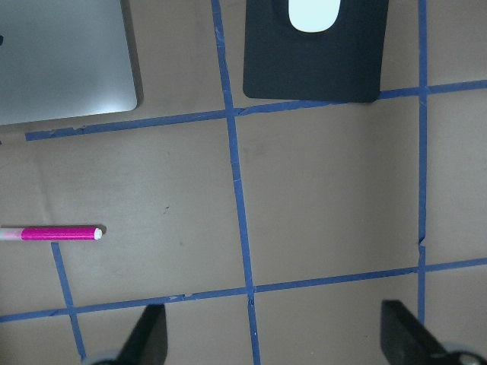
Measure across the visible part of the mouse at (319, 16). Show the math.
Actual size ≈ 5.6 cm
Opposite edges: (288, 16), (337, 16)
Size in pixels = 337 - 288 = 49 px
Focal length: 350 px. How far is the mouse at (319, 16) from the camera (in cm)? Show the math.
Distance from the camera = focal length × actual size / size in pixels = 350 × 5.6 / 49 = 40.0 cm
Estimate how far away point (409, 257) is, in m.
0.483
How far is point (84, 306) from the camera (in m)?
0.480
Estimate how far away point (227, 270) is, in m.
0.476
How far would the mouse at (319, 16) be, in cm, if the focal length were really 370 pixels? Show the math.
Distance from the camera = focal length × actual size / size in pixels = 370 × 5.6 / 49 = 42.3 cm
